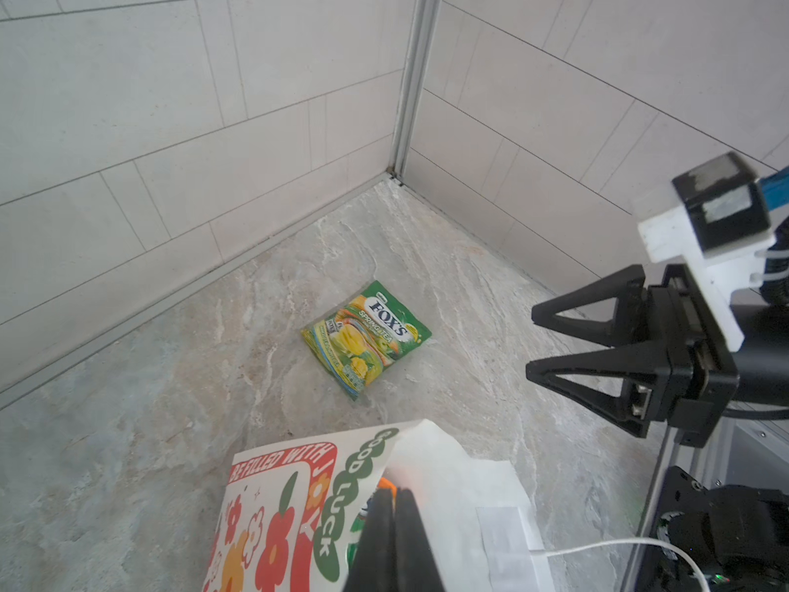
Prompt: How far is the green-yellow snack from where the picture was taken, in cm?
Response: 51.2 cm

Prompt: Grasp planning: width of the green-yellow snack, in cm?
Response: 16.1 cm

